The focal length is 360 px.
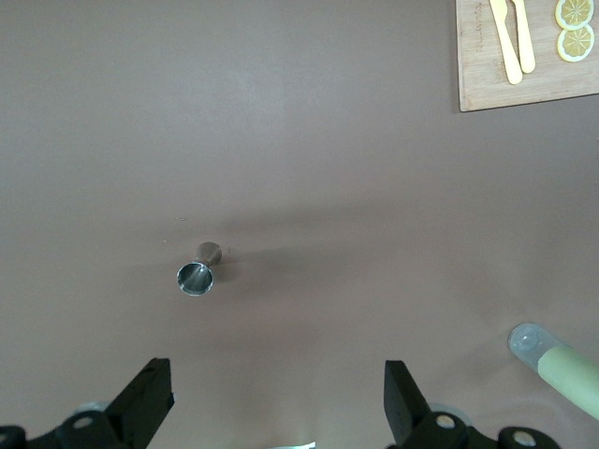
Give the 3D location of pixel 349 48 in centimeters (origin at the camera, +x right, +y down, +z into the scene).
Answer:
(7.1, -27.3, 54.5)

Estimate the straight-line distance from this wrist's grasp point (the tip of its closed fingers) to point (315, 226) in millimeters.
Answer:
449

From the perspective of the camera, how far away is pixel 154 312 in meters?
0.61

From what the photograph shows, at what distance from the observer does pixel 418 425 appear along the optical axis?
0.356 ft

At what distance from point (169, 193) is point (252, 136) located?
0.518 ft

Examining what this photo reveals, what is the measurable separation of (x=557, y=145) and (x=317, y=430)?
682 mm

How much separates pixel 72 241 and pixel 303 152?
0.40 meters

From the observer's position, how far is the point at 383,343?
67.5cm

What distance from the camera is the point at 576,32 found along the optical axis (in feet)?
1.81

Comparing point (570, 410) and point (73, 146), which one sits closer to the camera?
point (73, 146)

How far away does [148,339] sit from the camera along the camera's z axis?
62.5 cm

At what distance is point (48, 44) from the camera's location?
1.655 feet

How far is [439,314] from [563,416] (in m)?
0.39

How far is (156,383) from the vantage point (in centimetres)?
13.5

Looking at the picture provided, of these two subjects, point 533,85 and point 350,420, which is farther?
point 350,420

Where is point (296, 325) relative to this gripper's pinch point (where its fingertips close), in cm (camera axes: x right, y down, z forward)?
(-0.1, 11.2, 48.4)

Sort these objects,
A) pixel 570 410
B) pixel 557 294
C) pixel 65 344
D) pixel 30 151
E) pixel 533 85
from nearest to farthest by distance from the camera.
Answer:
pixel 30 151 → pixel 533 85 → pixel 65 344 → pixel 557 294 → pixel 570 410

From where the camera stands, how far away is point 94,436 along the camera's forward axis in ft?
0.33

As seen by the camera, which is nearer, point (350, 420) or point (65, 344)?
point (65, 344)

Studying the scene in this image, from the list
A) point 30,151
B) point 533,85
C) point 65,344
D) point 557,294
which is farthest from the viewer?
point 557,294

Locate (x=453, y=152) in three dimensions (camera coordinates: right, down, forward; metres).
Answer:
(0.250, -0.127, 0.600)

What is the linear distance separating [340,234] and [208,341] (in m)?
0.30

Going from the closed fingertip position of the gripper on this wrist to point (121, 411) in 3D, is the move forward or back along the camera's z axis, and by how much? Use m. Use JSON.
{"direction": "back", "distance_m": 0.045}

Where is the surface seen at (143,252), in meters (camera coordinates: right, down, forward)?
(-0.259, 0.038, 0.588)

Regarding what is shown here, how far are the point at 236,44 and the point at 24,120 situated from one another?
0.33 metres

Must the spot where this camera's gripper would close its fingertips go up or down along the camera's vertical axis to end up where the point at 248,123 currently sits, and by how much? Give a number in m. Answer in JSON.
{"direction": "up", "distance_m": 0.225}

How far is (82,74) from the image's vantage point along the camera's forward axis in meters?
0.52
